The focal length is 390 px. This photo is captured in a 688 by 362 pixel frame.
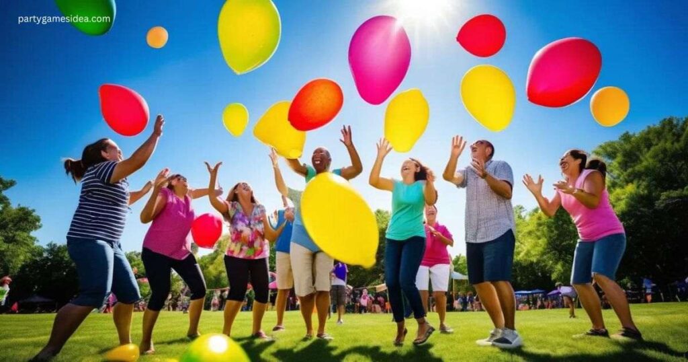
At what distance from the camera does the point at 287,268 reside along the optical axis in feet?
16.7

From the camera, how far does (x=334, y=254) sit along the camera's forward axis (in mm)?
2809

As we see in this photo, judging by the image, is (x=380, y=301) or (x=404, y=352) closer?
(x=404, y=352)

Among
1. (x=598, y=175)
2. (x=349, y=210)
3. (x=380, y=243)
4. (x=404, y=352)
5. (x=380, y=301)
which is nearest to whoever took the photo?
(x=349, y=210)

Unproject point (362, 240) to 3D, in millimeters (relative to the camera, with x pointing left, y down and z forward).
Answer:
(-130, 418, 2770)

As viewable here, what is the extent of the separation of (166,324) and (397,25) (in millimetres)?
6885

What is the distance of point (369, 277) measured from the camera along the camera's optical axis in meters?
39.8

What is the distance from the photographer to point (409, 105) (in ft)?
14.0

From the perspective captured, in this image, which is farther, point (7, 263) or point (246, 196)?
point (7, 263)

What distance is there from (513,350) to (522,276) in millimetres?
46488

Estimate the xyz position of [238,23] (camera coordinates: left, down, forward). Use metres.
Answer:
(1.05, -1.56, 3.92)

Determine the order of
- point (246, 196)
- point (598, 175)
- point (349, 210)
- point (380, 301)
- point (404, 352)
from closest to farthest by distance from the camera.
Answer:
point (349, 210)
point (404, 352)
point (598, 175)
point (246, 196)
point (380, 301)

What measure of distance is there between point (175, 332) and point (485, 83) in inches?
203

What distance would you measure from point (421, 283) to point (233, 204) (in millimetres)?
3219

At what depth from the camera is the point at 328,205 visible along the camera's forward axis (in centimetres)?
279

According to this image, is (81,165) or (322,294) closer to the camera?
(81,165)

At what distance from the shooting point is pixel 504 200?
155 inches

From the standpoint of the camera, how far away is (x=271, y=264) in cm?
4072

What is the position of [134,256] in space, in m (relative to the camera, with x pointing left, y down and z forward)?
(34.38, 12.38, 64.44)

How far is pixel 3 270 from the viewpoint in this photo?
105 feet

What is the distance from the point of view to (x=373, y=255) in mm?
2885

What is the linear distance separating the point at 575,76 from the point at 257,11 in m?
3.31

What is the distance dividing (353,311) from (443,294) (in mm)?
24523
